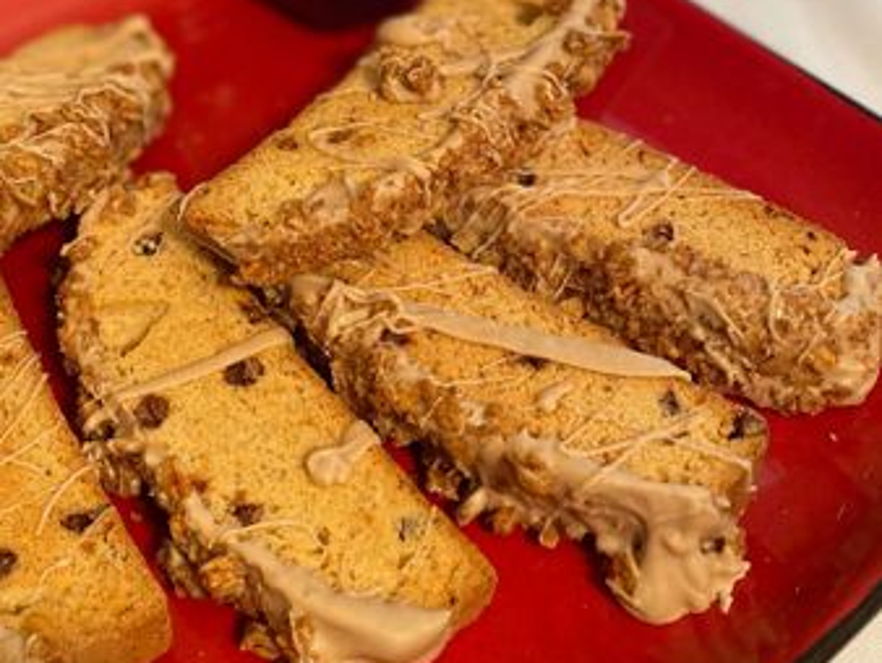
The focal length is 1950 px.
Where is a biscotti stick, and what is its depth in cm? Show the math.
Location: (254, 458)
Opposite edges: (82, 223), (416, 661)
Size in pixels = √((416 - 82)² + (661 - 223)²) = 551 px
True size ≈ 13.2 cm
Depth = focal length · true size / size in pixels = 1950 · 13.2 / 551 = 46.7 cm
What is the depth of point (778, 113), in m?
0.542
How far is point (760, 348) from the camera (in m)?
0.474
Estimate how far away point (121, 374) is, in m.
0.484
